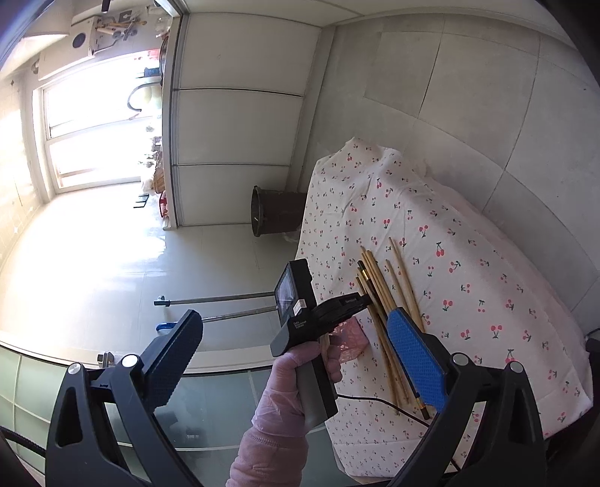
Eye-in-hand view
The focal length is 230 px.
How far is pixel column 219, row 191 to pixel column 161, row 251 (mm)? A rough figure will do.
About 466 millimetres.
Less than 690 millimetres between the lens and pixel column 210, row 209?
No.
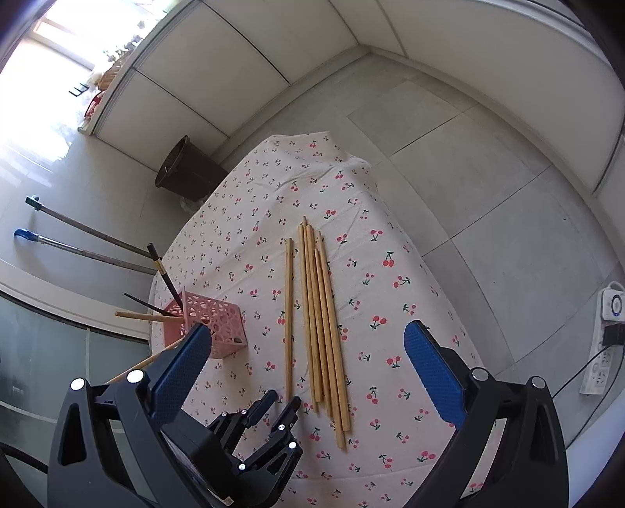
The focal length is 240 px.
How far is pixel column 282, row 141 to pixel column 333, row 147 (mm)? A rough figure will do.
About 105 millimetres.
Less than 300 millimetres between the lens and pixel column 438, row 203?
No.
